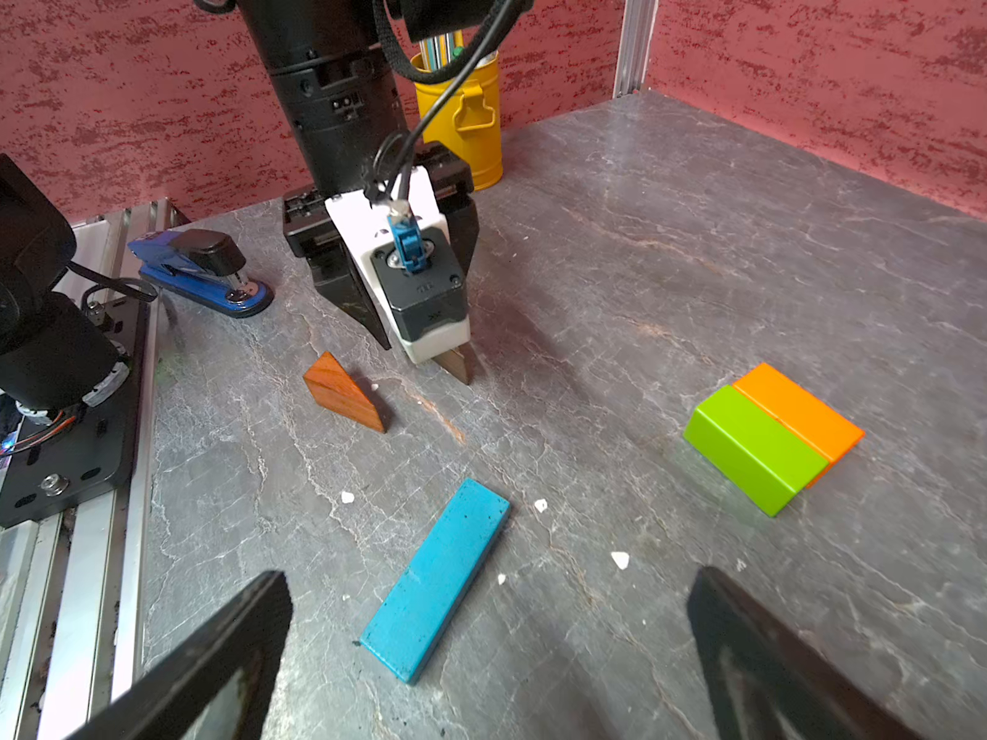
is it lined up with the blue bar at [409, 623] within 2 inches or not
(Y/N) N
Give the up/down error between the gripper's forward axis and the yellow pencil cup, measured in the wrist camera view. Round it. 4 inches up
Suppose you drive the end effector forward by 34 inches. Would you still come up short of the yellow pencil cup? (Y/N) N
